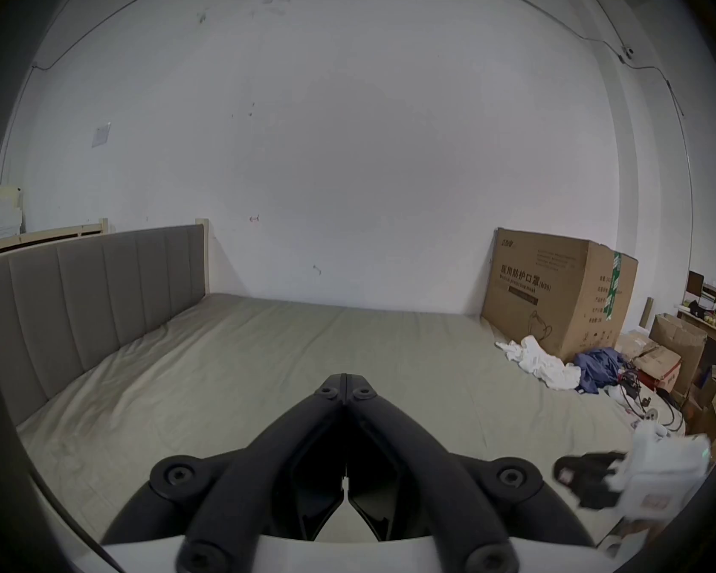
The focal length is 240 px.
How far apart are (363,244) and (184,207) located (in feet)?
3.241

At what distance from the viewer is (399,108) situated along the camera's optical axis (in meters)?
0.970

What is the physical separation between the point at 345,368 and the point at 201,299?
0.833 metres

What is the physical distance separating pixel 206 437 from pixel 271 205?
3.297 ft

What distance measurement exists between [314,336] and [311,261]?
43.7 centimetres

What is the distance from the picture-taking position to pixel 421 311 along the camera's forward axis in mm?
1269

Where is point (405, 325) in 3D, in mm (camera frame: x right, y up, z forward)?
(207, -171, 1041)

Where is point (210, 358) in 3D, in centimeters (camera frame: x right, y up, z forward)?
(-42.9, -21.8, 60.4)

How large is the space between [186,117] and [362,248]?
1257mm

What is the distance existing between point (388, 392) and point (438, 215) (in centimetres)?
88.3

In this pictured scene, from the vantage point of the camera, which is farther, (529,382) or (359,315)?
(359,315)

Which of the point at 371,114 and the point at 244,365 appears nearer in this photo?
the point at 244,365

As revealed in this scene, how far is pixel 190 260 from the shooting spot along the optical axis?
915 millimetres

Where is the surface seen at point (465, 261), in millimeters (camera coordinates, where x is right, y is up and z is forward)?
(574, 125, 1202)

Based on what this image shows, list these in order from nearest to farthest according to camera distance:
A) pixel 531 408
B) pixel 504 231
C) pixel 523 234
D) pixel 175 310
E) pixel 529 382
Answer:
pixel 531 408, pixel 529 382, pixel 175 310, pixel 523 234, pixel 504 231

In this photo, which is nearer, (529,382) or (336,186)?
(529,382)

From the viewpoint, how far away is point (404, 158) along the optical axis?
104.4 centimetres

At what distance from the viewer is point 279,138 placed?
98.2 cm

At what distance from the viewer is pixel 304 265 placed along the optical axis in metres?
1.158

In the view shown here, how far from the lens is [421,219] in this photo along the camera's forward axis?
1.129 metres

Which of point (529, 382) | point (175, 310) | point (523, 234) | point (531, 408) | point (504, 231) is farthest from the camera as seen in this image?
point (504, 231)

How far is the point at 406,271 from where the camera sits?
3.923 feet

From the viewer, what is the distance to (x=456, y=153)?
1043 millimetres
